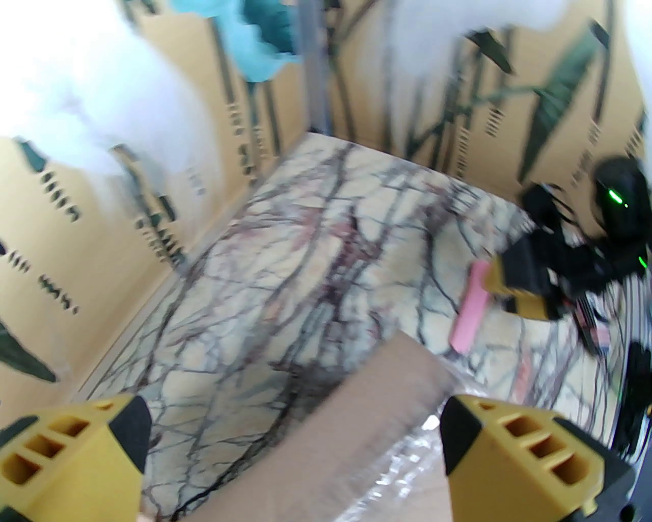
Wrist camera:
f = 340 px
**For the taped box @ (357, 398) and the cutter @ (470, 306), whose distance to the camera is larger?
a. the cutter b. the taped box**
a

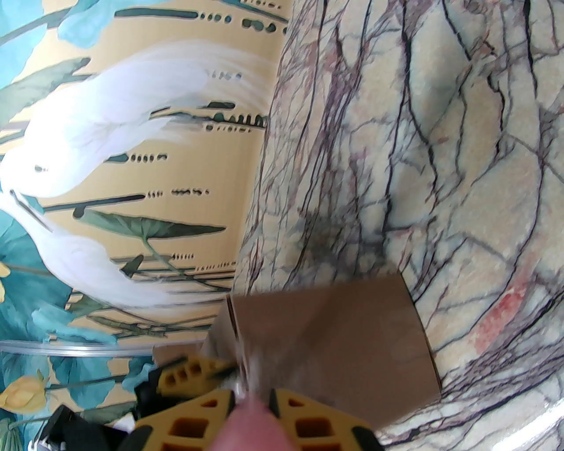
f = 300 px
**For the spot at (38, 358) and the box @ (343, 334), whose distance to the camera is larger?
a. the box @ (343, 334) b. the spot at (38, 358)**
b

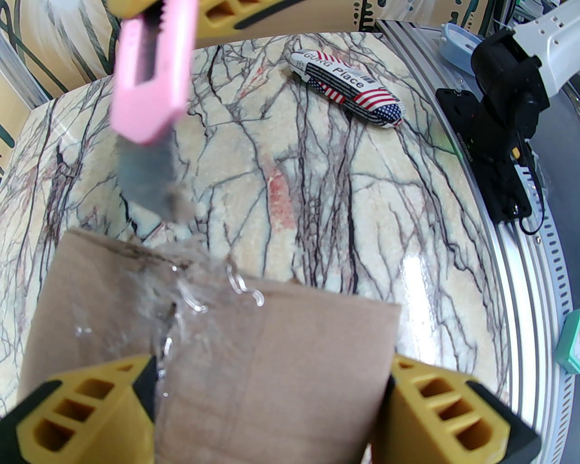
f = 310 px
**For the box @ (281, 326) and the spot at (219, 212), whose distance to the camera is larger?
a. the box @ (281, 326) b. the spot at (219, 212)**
b

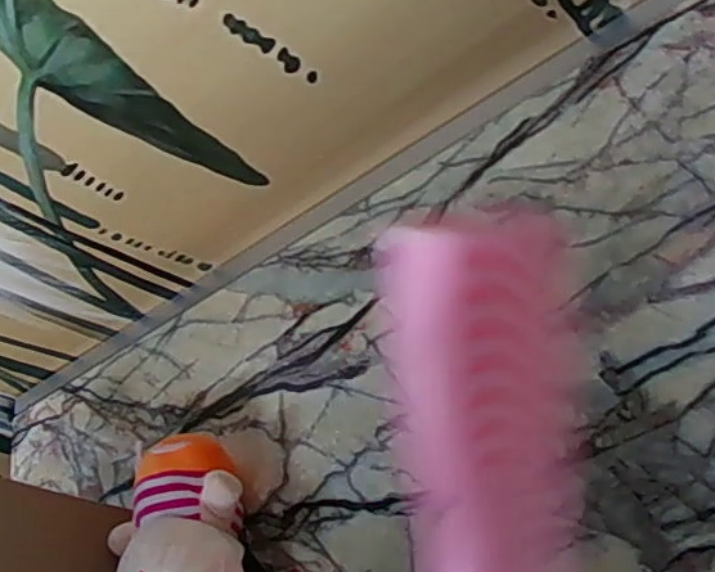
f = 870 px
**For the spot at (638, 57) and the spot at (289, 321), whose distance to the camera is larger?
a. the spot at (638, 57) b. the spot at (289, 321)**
b

